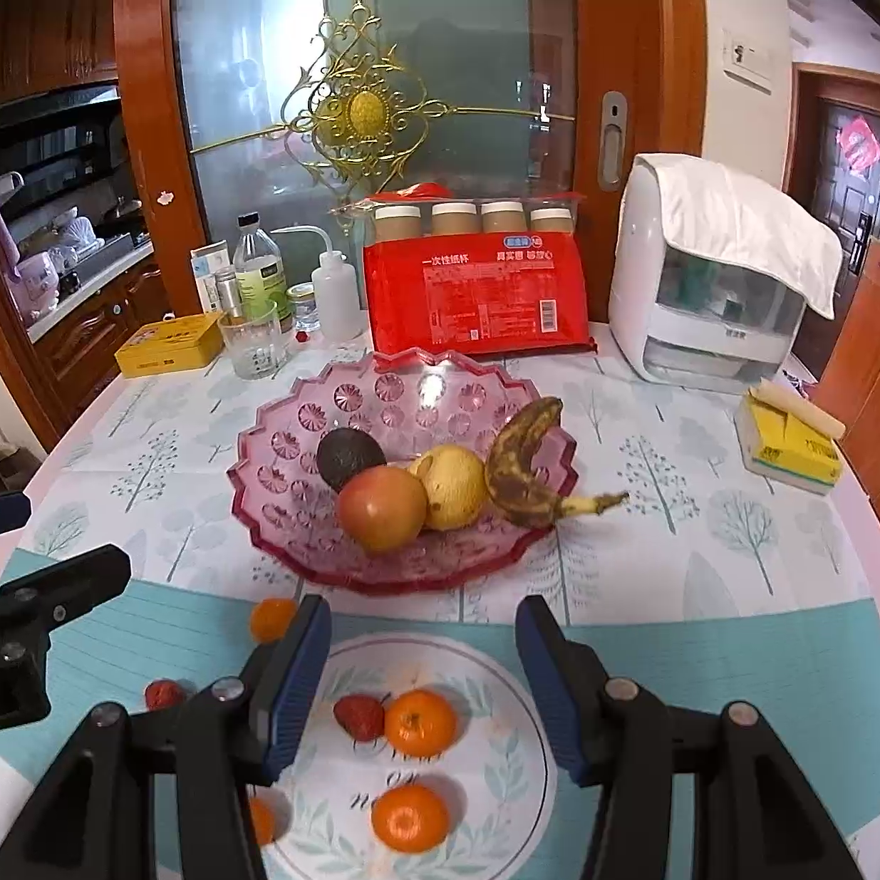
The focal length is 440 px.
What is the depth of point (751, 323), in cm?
40.2
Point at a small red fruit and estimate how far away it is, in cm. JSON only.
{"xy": [359, 715], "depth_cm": 23.7}
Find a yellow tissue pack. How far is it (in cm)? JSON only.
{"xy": [185, 342], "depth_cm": 54.7}
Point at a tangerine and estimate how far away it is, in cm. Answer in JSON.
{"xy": [411, 818], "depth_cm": 18.9}
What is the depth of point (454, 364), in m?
0.426
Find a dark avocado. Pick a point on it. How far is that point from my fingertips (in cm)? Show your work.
Where the fingertips would meet: at (426, 610), depth ≈ 12.9 cm
Dark avocado: at (348, 452), depth ≈ 35.2 cm
Forward = object depth − fingertip depth = 35.2 − 12.9 = 22.3 cm
Right of the fingertips ≈ -6.3 cm
Down from the fingertips ≈ -6.8 cm
Distance = √(forward² + right² + down²) = √(22.3² + (-6.3)² + (-6.8)²) = 24.1 cm
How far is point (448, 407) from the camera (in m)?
0.428
